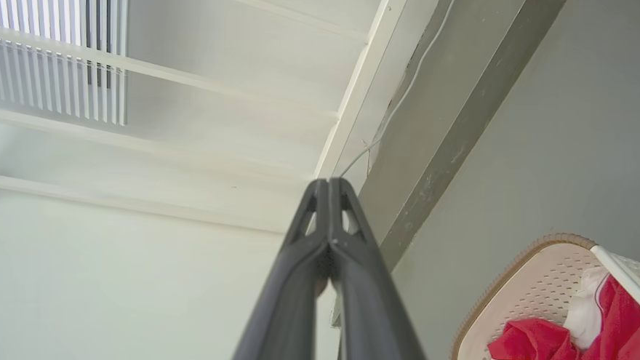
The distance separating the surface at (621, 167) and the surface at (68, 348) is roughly 1188 millimetres.
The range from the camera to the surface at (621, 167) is 462 millimetres.
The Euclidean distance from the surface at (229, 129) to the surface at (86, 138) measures 372 millimetres.
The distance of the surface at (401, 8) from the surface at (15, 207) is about 1057 millimetres.
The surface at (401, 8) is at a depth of 700 millimetres.
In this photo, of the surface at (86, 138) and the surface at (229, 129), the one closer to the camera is the surface at (86, 138).
